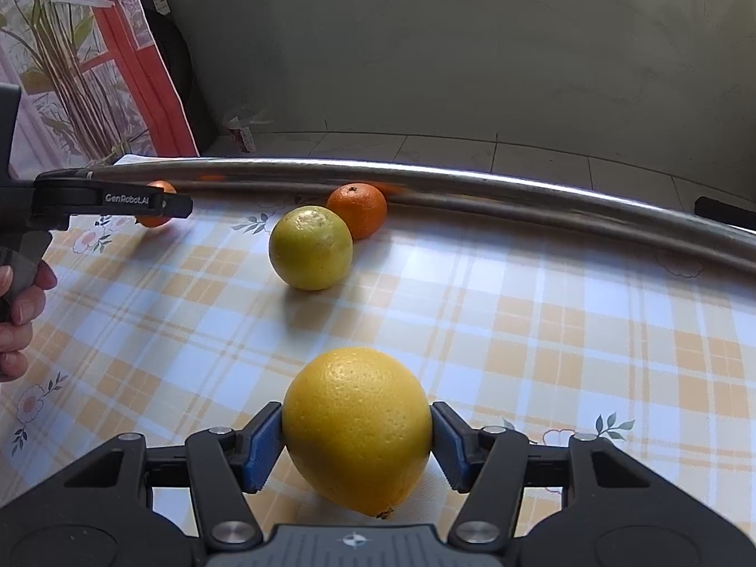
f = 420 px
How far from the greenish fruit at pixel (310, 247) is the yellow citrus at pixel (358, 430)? 12.6 centimetres.
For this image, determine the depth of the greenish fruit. 21.7 centimetres.
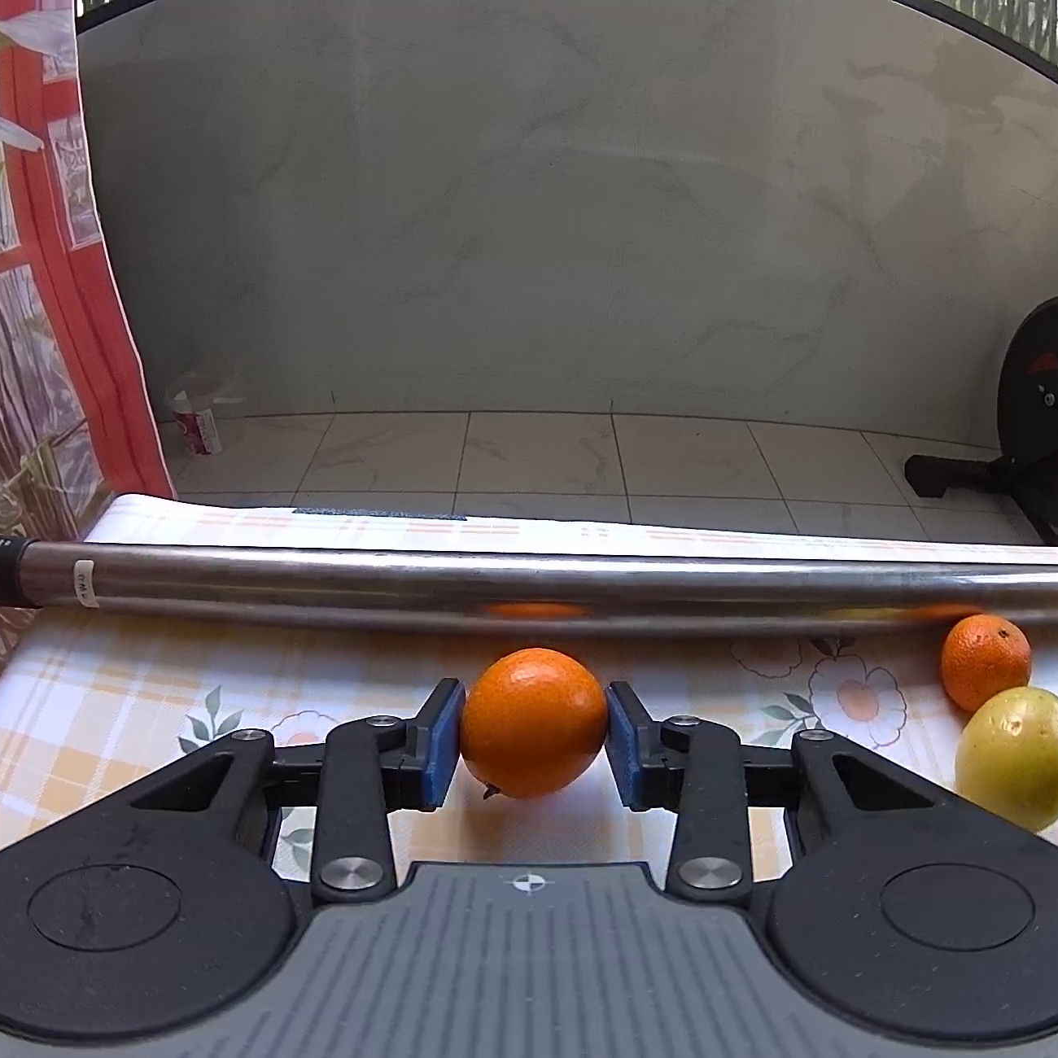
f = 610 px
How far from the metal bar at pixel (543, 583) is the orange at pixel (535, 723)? 7.4 centimetres.
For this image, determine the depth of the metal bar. 19.2 centimetres.
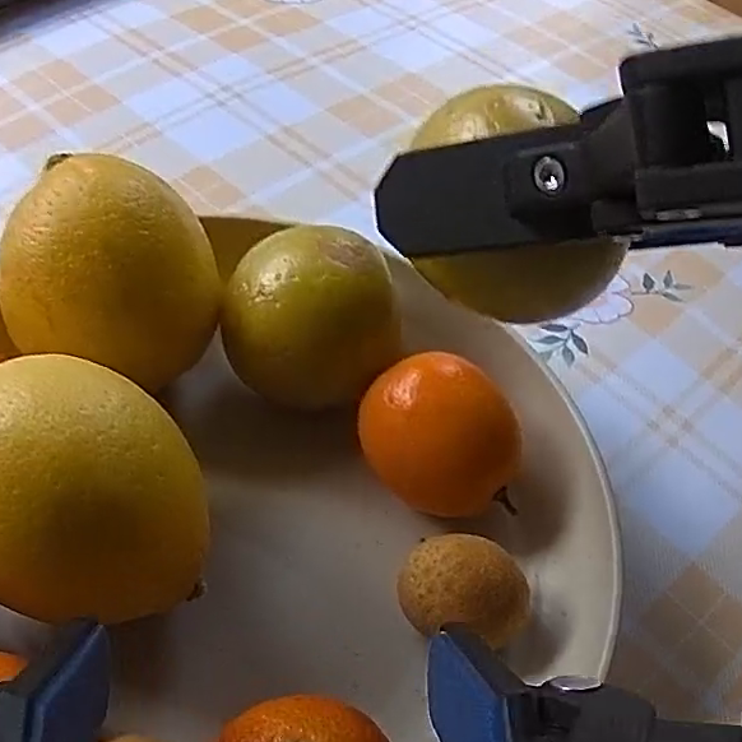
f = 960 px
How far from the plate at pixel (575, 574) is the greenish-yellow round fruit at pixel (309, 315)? 8.5 centimetres.
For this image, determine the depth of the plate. 20.0 centimetres.
